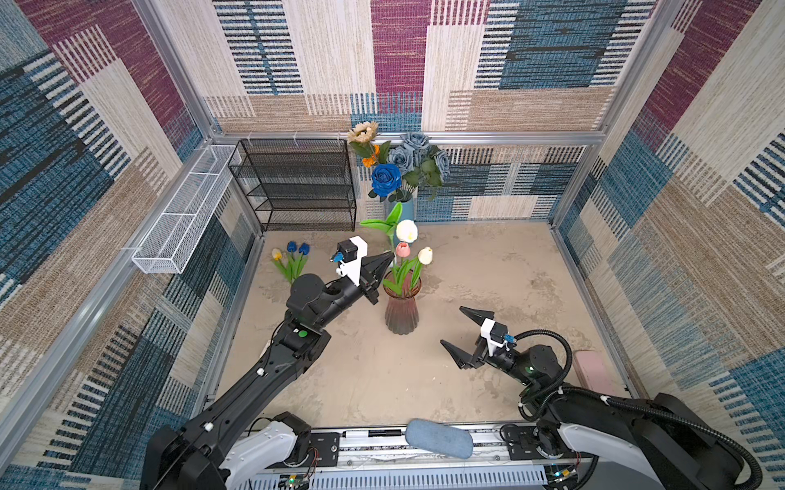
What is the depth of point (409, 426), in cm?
77.0
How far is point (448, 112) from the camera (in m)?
0.938
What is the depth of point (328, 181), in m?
1.126
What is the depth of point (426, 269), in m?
1.098
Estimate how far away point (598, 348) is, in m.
0.918
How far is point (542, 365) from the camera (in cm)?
60.8
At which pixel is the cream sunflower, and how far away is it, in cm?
(360, 138), 86.5 cm
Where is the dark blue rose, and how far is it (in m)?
(386, 178), 0.717 m
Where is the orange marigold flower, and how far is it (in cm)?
(368, 162), 95.9 cm
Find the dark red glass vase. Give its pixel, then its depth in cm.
(402, 312), 96.1 cm
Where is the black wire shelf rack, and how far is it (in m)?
(294, 185), 1.131 m
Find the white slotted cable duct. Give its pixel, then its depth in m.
(529, 478), 0.711 m
